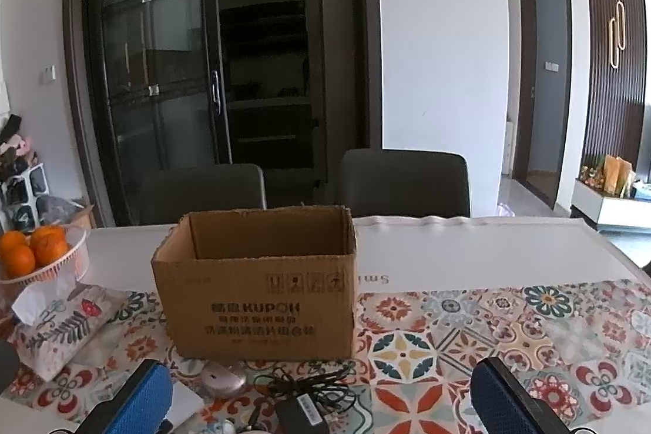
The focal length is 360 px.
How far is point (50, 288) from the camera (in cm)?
43.8
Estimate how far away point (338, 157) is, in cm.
181.6
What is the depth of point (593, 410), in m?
0.322
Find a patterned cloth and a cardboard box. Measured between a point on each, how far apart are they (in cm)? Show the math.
Patterned cloth: at (593, 350), depth ≈ 40.8 cm
Cardboard box: at (247, 283), depth ≈ 38.6 cm
Difference in the image plane ≈ 49.2 cm
Depth difference = 40.8 - 38.6 = 2.2 cm
Total distance = sqrt(difference in the image plane^2 + depth difference^2) = sqrt(49.2^2 + 2.2^2) = 49.2 cm
